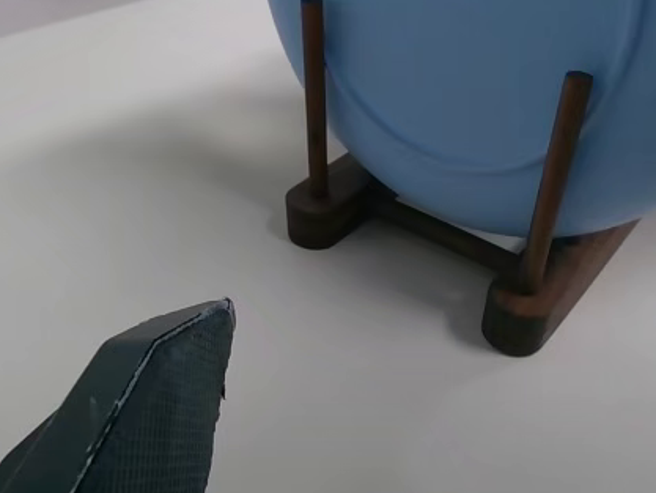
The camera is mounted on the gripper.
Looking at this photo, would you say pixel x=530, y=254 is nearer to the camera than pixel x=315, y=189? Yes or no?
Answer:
yes
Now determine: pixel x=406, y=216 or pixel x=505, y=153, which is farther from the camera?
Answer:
pixel x=406, y=216
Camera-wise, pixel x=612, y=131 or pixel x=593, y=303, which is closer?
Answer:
pixel x=612, y=131
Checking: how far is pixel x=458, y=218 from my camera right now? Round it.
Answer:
about 23 cm
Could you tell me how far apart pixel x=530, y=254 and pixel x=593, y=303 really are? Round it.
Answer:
about 5 cm
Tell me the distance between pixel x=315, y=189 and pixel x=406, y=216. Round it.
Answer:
about 4 cm
